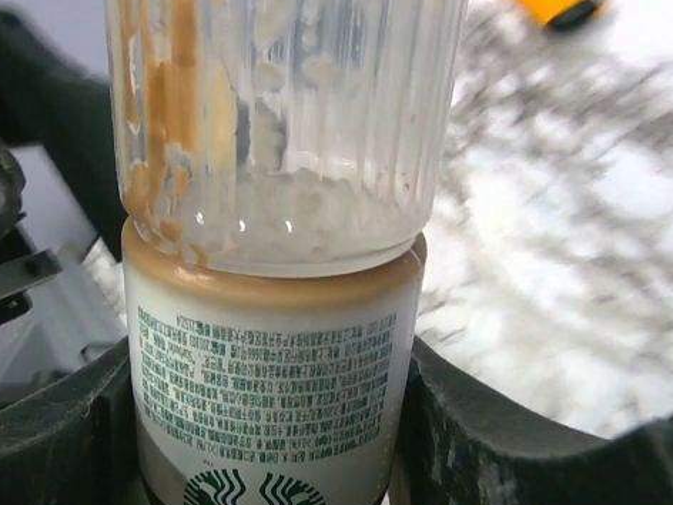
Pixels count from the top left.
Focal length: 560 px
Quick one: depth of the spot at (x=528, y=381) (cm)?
That's 36.0 cm.
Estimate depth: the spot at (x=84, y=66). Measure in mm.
Its depth is about 575 mm.
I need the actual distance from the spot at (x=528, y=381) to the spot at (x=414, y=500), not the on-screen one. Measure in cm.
It comes to 28.1 cm.
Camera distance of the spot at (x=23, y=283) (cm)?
I'd say 17.2 cm.
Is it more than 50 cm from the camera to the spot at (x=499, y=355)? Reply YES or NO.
NO
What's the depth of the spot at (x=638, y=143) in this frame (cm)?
36.8 cm or so.
